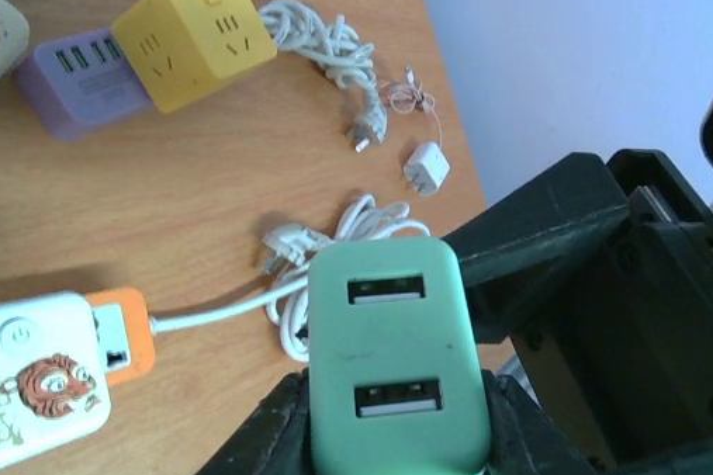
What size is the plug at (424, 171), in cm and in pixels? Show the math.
True span: about 4.8 cm
Edges: (413, 186), (440, 152)
Apparent span = sqrt((440 - 413)^2 + (186 - 152)^2) = 43 px
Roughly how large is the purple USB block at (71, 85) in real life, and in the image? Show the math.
True span: about 5.5 cm
Edges: (30, 102), (126, 63)
Apparent span = sqrt((126 - 30)^2 + (102 - 63)^2) = 104 px
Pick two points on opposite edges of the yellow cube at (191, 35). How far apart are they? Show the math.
True span: about 8.0 cm
Edges: (134, 70), (249, 0)
Apparent span = sqrt((249 - 134)^2 + (70 - 0)^2) = 135 px
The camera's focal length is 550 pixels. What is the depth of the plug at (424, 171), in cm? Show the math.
Depth = focal length * true span / apparent span = 550 * 4.8 / 43 = 61.4 cm
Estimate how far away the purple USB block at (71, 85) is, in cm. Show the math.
Depth = focal length * true span / apparent span = 550 * 5.5 / 104 = 29.1 cm
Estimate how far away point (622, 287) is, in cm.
13.9
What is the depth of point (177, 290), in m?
0.352
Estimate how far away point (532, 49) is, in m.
0.701
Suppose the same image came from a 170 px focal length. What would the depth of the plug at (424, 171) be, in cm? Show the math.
Depth = focal length * true span / apparent span = 170 * 4.8 / 43 = 19.0 cm
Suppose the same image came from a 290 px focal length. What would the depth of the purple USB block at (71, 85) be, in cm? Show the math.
Depth = focal length * true span / apparent span = 290 * 5.5 / 104 = 15.3 cm
